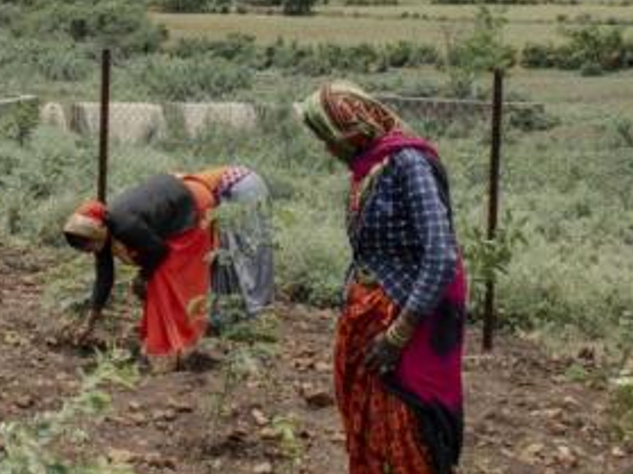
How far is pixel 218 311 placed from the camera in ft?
23.0

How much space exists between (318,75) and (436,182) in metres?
27.7

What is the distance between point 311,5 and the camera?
5481cm

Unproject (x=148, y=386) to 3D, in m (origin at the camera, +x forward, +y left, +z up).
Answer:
(6.45, 0.74, -0.66)

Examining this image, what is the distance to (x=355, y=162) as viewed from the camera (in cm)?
438

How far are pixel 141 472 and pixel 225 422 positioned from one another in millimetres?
713

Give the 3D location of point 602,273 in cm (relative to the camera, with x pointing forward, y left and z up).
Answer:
(880, -165, -21)

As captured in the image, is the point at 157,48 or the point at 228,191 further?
the point at 157,48

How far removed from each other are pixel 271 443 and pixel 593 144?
14653 millimetres

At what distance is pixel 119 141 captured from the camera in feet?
50.9

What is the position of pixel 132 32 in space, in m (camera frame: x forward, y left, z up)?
(37.86, 4.79, 5.35)

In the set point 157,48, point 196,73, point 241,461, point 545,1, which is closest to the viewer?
point 241,461

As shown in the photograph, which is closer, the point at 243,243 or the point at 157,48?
the point at 243,243

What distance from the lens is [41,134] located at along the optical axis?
14627 millimetres

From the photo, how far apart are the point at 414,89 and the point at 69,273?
1765 cm

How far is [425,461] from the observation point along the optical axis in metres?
4.47

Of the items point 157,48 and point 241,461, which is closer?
point 241,461

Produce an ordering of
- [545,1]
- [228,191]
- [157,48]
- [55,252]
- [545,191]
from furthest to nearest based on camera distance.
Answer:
[545,1]
[157,48]
[545,191]
[55,252]
[228,191]

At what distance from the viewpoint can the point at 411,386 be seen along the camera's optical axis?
441 centimetres

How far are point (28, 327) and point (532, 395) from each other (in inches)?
98.0

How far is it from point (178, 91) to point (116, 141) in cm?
851

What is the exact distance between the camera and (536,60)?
3467 cm

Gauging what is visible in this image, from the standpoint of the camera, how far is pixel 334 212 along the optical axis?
36.6 feet
